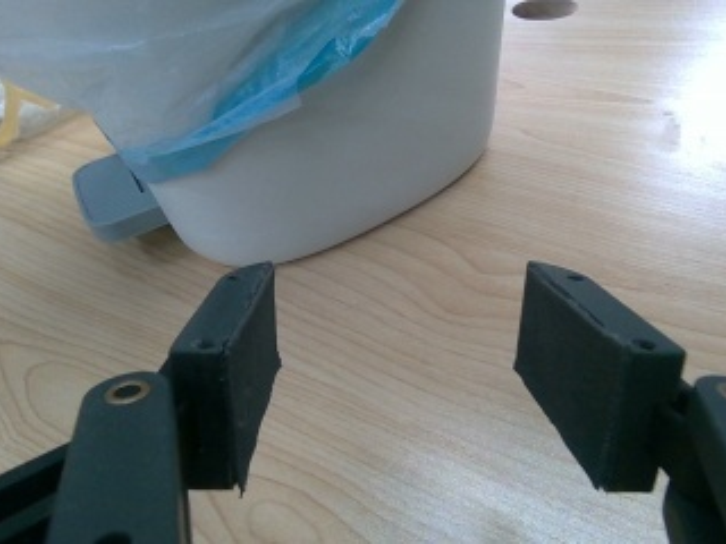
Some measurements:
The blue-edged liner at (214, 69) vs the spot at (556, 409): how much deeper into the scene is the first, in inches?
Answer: 2.2
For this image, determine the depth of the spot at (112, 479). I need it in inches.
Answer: 2.1
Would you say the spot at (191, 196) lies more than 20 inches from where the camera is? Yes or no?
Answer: No.
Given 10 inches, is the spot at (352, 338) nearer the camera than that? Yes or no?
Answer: Yes.
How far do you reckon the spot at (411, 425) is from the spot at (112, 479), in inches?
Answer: 4.7
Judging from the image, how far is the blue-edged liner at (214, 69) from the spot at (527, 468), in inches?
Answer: 6.0
